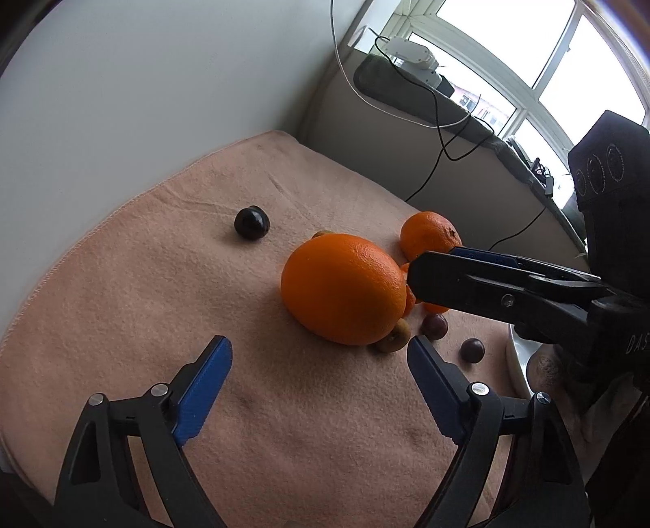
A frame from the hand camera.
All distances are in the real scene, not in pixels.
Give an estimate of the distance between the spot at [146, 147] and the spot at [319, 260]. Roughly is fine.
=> 15 centimetres.
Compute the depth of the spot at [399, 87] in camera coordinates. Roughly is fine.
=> 35 centimetres.
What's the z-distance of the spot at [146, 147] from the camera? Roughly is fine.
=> 13 centimetres.
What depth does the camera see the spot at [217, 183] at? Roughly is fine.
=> 21 centimetres.
